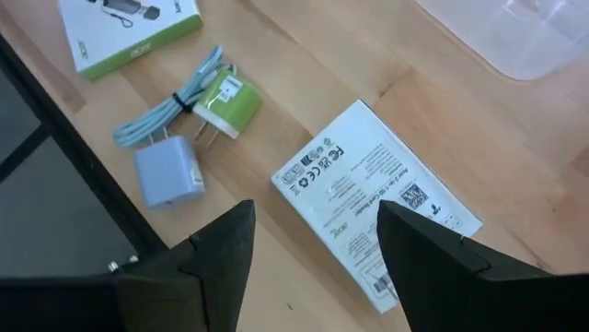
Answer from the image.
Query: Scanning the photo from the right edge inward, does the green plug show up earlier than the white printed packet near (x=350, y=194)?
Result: no
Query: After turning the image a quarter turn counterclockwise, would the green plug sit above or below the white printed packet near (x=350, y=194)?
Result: below
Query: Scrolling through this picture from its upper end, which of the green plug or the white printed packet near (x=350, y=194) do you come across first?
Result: the green plug
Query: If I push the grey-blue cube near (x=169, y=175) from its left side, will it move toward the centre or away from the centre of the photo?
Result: toward the centre
